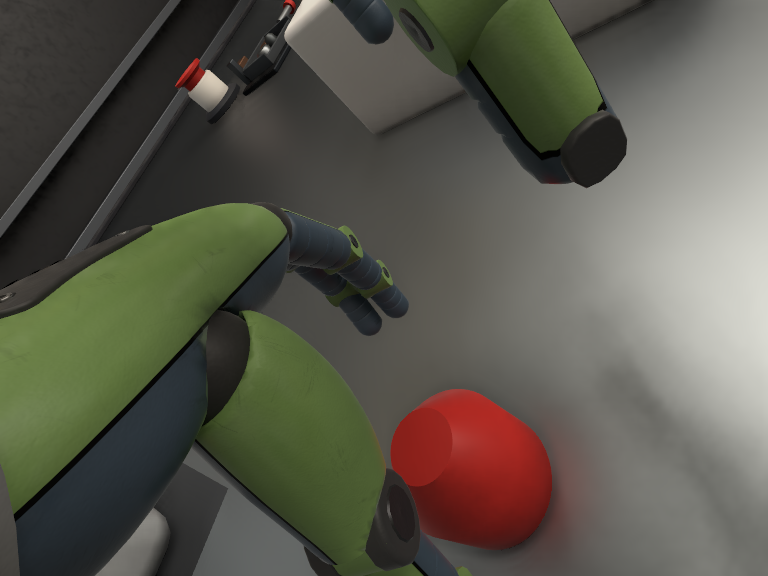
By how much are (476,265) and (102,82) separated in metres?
1.925

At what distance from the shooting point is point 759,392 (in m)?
0.156

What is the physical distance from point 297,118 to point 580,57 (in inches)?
26.65

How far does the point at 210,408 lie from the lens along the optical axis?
76 millimetres

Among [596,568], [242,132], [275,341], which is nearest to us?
[275,341]

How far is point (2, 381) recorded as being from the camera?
0.050 m

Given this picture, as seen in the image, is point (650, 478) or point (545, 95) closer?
point (545, 95)

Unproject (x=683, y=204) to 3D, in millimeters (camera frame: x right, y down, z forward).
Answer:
(143, -40, 209)

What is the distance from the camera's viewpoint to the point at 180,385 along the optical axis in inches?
2.58

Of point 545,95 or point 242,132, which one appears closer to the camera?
point 545,95

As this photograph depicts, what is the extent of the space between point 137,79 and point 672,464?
2109 mm

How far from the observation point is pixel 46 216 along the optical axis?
1.502 metres

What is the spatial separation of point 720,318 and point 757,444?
0.049m

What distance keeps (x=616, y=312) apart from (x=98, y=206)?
6.032 ft

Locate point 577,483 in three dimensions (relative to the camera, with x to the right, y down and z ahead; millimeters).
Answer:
(80, 80, 180)

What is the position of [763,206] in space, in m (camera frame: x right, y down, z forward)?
(0.161, -0.035, 0.185)

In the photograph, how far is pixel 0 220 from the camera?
1.347 metres

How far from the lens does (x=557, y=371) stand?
0.685ft

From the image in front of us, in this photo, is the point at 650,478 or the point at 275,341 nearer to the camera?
the point at 275,341

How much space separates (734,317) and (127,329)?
0.207m

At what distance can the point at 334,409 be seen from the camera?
8.6 cm

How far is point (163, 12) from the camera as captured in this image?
1.735 meters

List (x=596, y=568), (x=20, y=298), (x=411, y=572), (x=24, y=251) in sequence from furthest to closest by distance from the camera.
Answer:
(x=24, y=251) → (x=596, y=568) → (x=411, y=572) → (x=20, y=298)
